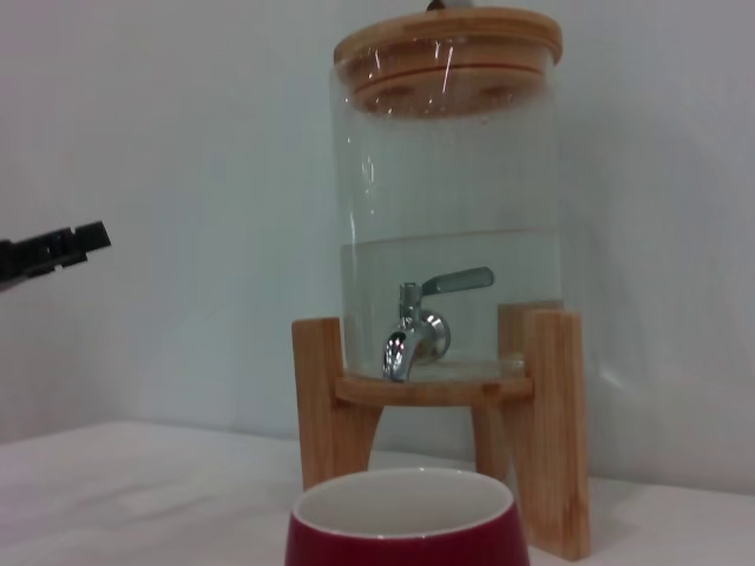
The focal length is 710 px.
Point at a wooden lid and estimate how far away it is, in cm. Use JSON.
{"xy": [447, 53], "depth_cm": 42.3}
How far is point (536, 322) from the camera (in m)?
0.42
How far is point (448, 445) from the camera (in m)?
0.66
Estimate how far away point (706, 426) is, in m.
0.52
